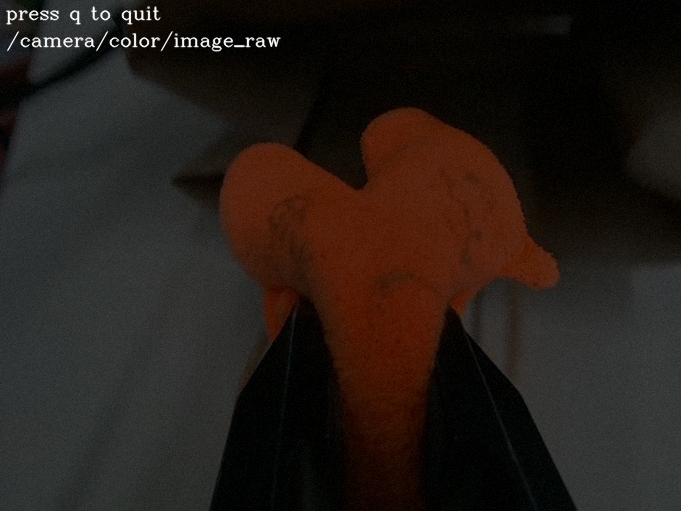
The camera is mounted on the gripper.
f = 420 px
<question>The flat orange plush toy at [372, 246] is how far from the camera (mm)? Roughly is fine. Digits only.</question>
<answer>68</answer>
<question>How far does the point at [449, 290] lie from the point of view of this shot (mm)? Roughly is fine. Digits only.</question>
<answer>72</answer>
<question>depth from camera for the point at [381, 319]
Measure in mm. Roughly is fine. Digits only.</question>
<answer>62</answer>
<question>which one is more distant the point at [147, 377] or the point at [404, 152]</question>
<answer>point at [147, 377]</answer>
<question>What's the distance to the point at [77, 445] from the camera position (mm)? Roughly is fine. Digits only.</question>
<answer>167</answer>
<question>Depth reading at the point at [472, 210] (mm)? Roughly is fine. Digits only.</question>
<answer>80</answer>
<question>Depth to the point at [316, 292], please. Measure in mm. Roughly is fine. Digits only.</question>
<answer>70</answer>
